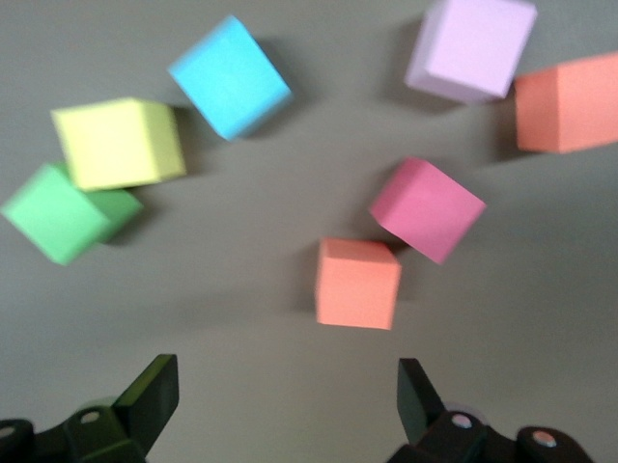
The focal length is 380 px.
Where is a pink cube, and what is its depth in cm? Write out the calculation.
Pixel: (421, 206)
Edge pixels: (403, 239), (449, 177)
Apparent span = √((449 - 403)² + (239 - 177)²) = 77 px
True span ≈ 5.9 cm
Depth = focal length · true span / apparent span = 380 · 5.9 / 77 = 29.1 cm
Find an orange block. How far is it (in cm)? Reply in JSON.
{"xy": [359, 272], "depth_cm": 30.2}
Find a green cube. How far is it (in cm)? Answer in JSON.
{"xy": [65, 219], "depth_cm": 29.3}
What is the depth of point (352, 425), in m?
0.417
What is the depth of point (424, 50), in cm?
28.8
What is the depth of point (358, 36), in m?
0.312
